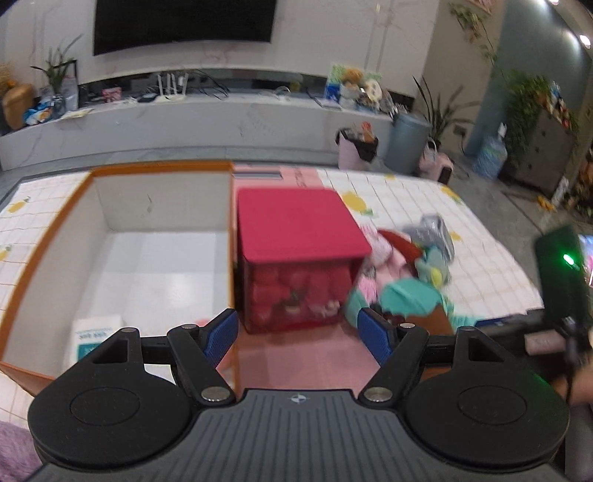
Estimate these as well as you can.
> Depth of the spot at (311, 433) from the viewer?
around 4.5 centimetres
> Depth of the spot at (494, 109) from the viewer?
around 187.4 centimetres
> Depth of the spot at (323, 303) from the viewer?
around 28.6 centimetres
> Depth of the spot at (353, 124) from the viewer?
around 163.8 centimetres
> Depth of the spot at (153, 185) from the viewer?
around 33.1 centimetres
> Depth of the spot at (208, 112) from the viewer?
around 143.6 centimetres
